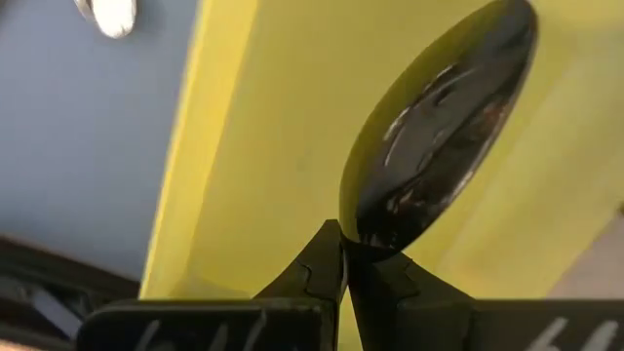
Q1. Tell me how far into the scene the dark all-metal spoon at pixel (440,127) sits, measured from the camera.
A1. about 2.6 in

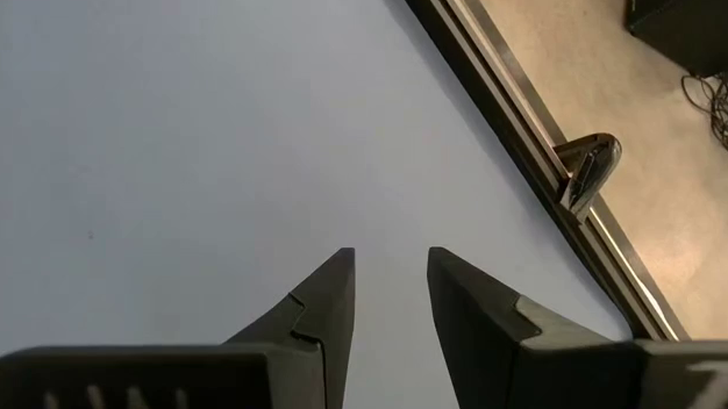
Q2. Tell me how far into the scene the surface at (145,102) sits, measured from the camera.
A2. about 7.9 in

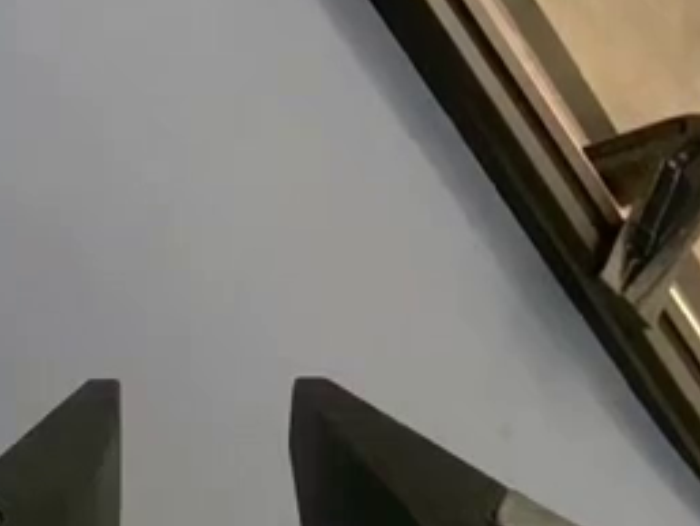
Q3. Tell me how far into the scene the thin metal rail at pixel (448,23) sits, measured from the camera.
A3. about 11.3 in

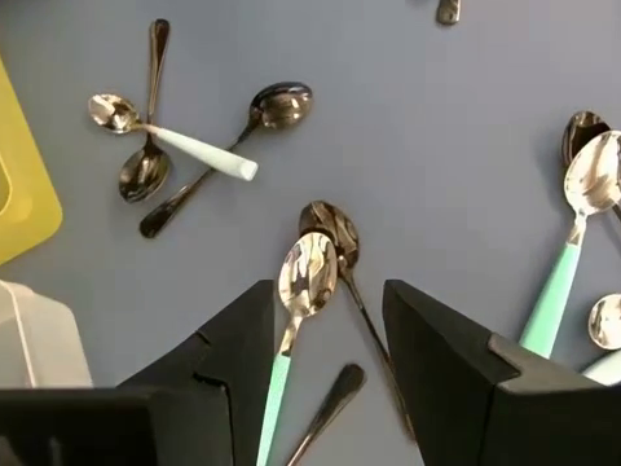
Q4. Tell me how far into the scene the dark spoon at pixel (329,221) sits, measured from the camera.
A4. about 11.6 in

